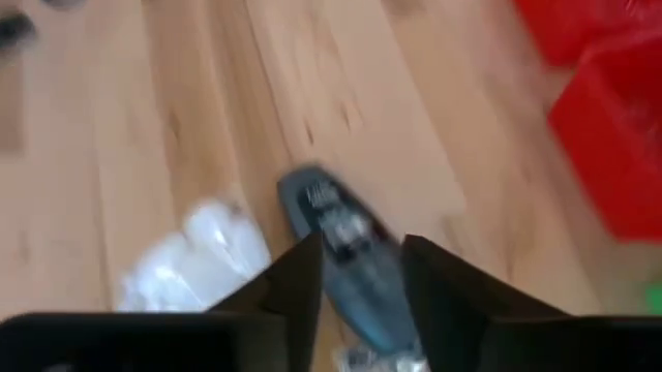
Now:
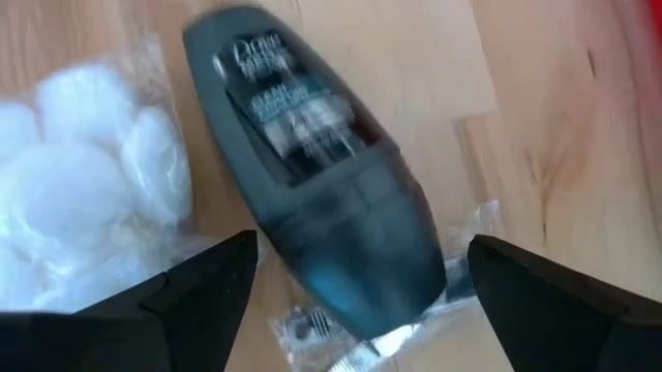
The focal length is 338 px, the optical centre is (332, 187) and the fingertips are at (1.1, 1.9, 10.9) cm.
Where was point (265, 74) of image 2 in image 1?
[324, 204]
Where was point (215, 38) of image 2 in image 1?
[297, 186]
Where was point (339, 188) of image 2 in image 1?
[365, 266]
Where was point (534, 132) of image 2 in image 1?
[493, 218]
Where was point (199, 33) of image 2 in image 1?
[287, 183]
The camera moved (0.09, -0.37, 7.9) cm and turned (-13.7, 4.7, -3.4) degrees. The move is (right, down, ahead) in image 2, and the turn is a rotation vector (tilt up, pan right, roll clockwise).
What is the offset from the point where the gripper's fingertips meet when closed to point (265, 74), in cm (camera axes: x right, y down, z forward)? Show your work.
Match in image 1: (324, 204)
Lens distortion: small
With the camera's turn undone = (324, 204) rotated by (13.7, -4.7, 3.4) degrees = (297, 121)
Disparity in y = 121 - 74 = 47 px
Pixels from centre = 121 - 187 = -66 px
Depth = (focal length × move down - pixels from centre × move ahead) / disparity = (338 × (-0.37) - (-66) × 7.9) / 47 = (-125.06 - (-521.4)) / 47 = 396.34 / 47 = 8.4 cm
Right of the camera = (x - centre x) × depth / focal length = (265 - 332) × 8.4 / 338 = -1.7 cm
Down from the camera = (y - centre y) × depth / focal length = (74 - 187) × 8.4 / 338 = -2.8 cm
From the fingertips = (right, down, depth) - fingertips = (-1.7, -2.8, 8.4) - (1.1, 1.9, 10.9) = (-2.8, -4.7, -2.5) cm
Would closing now pinch that exact spot? no
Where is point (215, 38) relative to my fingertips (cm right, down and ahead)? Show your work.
Match in image 1: (297, 186)
Lens distortion: small
With the camera's turn undone = (297, 186) rotated by (13.7, -4.7, 3.4) degrees = (270, 100)
Disparity in y = 100 - 38 = 62 px
Pixels from centre = 100 - 187 = -87 px
Depth = (focal length × move down - pixels from centre × move ahead) / disparity = (338 × (-0.37) - (-87) × 7.9) / 62 = (-125.06 - (-687.3)) / 62 = 562.24 / 62 = 9.1 cm
Right of the camera = (x - centre x) × depth / focal length = (215 - 332) × 9.1 / 338 = -3.2 cm
Down from the camera = (y - centre y) × depth / focal length = (38 - 187) × 9.1 / 338 = -4.0 cm
From the fingertips = (right, down, depth) - fingertips = (-3.2, -4.0, 9.1) - (1.1, 1.9, 10.9) = (-4.3, -5.9, -1.8) cm
Would closing now pinch that exact spot? no
